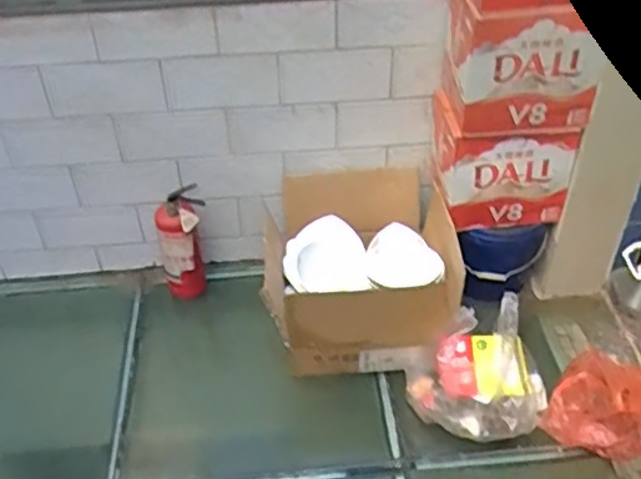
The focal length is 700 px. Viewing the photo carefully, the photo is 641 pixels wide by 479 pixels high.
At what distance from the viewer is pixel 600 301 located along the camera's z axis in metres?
1.911

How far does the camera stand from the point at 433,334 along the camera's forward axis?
5.729 ft

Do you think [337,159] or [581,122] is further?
[337,159]

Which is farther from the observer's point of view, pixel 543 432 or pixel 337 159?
pixel 337 159

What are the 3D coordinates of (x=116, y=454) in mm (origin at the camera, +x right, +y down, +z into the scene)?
(-499, 526, 1705)

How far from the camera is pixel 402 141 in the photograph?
6.312 feet

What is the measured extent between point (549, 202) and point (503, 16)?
0.560m

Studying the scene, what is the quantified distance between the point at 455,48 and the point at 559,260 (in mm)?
673

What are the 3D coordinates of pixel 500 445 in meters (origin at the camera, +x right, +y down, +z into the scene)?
(0.425, 0.487, 1.646)

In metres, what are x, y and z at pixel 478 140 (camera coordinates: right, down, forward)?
(0.378, -0.237, 1.668)

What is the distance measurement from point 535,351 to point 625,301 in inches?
10.79

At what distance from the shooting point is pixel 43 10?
156.3 cm

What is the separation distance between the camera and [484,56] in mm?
1523

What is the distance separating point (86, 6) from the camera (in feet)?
5.261

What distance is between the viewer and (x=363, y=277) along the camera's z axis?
5.894 ft

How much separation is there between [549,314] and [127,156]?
4.043 feet

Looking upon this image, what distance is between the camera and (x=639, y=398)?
1497 mm

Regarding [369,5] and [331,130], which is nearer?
[369,5]

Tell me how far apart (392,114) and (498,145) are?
32.8 cm

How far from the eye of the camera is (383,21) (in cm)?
171.9

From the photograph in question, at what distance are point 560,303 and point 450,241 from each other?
0.441 meters
